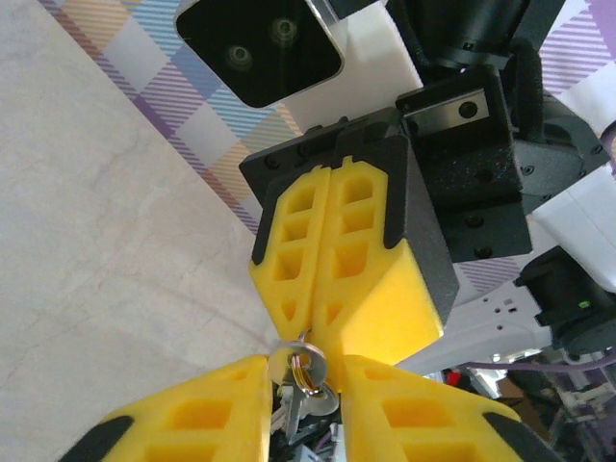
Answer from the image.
distance from camera to point (89, 247) (inches): 16.3
true distance point (89, 247) to point (322, 276) (inches): 15.5
point (595, 397) distance from viewpoint (inches): 99.2
point (477, 188) depth value (inches): 5.3
camera range to point (357, 282) (inches): 3.7
deeper of point (129, 148) and point (322, 276): point (129, 148)
camera range to point (468, 167) (inches): 5.2
point (468, 167) to point (595, 397) straight line (inches): 128.6
